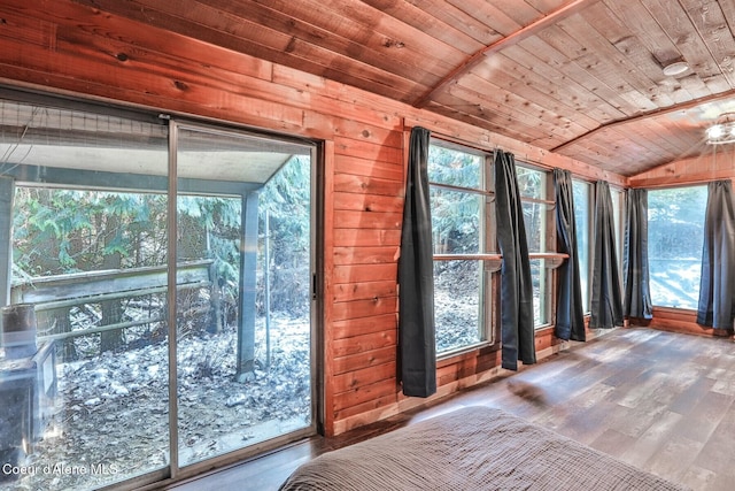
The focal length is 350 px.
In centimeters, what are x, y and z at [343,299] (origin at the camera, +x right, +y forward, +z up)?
(-16, 235, -36)

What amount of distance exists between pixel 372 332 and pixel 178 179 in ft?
5.07

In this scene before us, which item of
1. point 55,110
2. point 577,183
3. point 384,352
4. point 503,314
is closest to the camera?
point 55,110

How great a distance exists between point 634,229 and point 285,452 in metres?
5.67

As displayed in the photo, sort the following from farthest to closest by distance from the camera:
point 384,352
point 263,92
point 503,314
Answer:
point 503,314, point 384,352, point 263,92

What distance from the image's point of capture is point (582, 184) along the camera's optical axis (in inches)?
189

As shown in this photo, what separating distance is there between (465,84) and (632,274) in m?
4.55

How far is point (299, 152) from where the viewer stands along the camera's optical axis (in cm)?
230

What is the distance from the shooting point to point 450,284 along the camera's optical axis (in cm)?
316

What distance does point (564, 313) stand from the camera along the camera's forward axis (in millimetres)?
4004

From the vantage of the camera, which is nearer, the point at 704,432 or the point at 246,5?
the point at 246,5

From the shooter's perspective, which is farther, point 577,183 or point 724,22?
point 577,183

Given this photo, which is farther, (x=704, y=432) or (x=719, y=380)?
(x=719, y=380)

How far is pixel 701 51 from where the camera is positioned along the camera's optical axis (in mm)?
2359

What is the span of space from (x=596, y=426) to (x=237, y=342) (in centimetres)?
248

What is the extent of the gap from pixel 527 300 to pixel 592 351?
165 centimetres

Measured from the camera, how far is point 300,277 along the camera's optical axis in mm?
2314

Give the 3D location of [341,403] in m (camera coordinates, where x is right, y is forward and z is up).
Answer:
(-0.17, 2.35, -1.04)

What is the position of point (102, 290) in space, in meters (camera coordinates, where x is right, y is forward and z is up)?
(-1.28, 1.71, -0.22)

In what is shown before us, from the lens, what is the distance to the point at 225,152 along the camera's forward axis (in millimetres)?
2049

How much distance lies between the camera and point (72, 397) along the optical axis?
1.64 m

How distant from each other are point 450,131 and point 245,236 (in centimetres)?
189

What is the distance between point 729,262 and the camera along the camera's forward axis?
455cm
